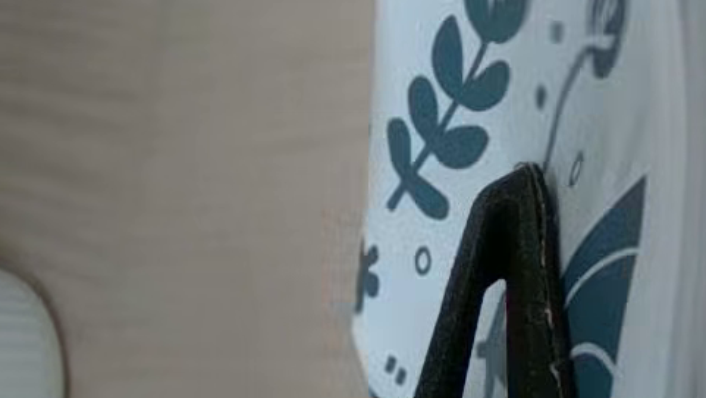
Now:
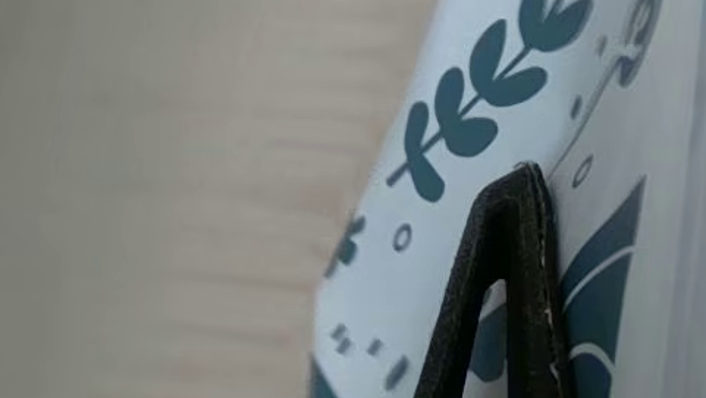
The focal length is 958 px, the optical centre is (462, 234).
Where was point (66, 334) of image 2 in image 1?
[260, 296]
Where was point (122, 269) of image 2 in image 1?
[296, 227]
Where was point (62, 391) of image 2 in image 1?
[267, 350]
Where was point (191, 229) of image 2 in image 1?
[349, 176]
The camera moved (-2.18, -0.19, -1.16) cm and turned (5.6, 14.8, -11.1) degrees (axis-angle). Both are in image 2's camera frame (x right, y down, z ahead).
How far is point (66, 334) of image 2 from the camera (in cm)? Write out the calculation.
In image 1: (260, 296)
Lens distortion: small
Corrected for the turn = (260, 296) rotated by (-5.6, -14.8, 11.1) degrees = (-41, 331)
Parallax in x = -41 - 66 = -107 px
Pixels from centre = -41 - 462 = -503 px
Depth = (focal length * move right - pixels from centre * move ahead) / parallax = (958 * (-2.18) - (-503) * (-1.16)) / (-107) = (-2088.44 - 583.48) / (-107) = -2671.92 / (-107) = 25.0 cm
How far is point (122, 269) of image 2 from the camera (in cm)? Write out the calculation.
In image 1: (296, 227)
Lens distortion: small
Corrected for the turn = (296, 227) rotated by (-5.6, -14.8, 11.1) degrees = (19, 264)
Parallax in x = 19 - 122 = -103 px
Pixels from centre = 19 - 462 = -443 px
Depth = (focal length * move right - pixels from centre * move ahead) / parallax = (958 * (-2.18) - (-443) * (-1.16)) / (-103) = (-2088.44 - 513.88) / (-103) = -2602.32 / (-103) = 25.3 cm
